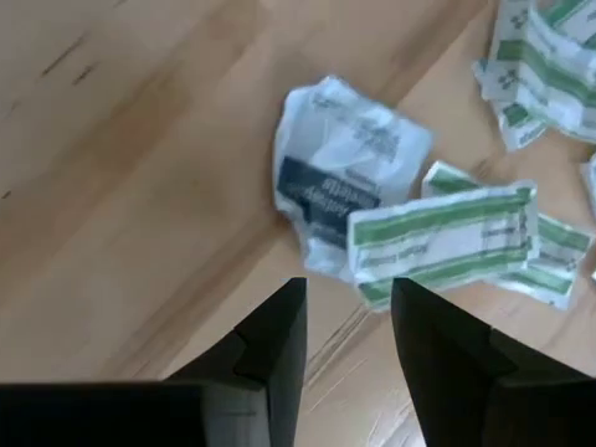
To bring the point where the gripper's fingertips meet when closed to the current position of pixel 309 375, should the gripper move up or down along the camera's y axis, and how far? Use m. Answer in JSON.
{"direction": "down", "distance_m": 0.031}

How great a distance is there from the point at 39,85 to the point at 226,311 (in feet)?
0.24

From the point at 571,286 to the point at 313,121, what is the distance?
0.442 ft

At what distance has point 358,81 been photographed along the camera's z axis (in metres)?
0.12

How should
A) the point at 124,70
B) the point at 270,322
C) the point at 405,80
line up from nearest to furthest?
the point at 270,322
the point at 124,70
the point at 405,80

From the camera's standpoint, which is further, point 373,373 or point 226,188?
point 373,373

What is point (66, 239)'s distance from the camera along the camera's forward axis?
0.10 meters

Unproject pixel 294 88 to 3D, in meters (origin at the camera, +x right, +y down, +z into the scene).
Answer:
(-0.001, -0.037, 0.112)

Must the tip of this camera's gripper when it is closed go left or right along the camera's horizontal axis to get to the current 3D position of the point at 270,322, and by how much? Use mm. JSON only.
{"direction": "left", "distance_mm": 21}

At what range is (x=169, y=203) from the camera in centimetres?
10.7

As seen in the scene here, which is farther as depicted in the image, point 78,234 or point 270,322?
point 78,234

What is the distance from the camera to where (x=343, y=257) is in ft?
0.40

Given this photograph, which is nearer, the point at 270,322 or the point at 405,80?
the point at 270,322

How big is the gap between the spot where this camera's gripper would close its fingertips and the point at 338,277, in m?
0.02

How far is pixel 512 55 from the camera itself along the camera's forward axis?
12.6 centimetres

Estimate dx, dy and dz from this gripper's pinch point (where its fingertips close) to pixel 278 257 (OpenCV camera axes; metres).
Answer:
(-0.021, -0.009, 0.012)

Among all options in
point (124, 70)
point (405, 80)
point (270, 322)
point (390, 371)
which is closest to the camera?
point (270, 322)

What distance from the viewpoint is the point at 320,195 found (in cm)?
11.8

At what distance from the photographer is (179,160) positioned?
0.11 metres

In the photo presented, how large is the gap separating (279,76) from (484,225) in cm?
8.9

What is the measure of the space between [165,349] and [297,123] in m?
0.07

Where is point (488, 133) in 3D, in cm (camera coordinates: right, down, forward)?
(6.6, -3.1, 13.6)

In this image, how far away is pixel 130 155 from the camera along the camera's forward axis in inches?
4.03

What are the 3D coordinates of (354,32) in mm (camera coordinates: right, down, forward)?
(16, -55, 114)

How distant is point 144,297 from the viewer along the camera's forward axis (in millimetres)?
110

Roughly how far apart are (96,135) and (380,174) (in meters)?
0.08

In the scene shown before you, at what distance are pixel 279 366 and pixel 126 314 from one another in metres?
0.06
